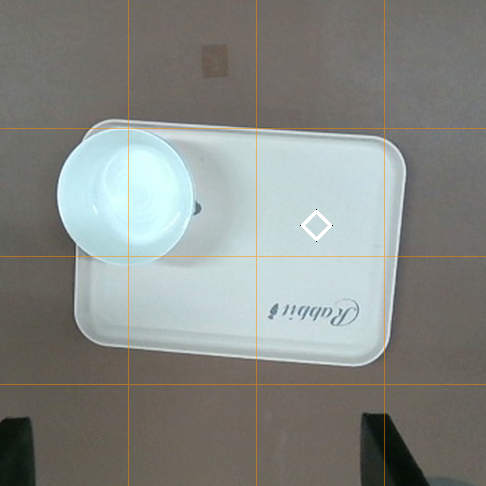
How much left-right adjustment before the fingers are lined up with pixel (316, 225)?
right: 87 millimetres
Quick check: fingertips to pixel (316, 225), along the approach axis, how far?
364 millimetres
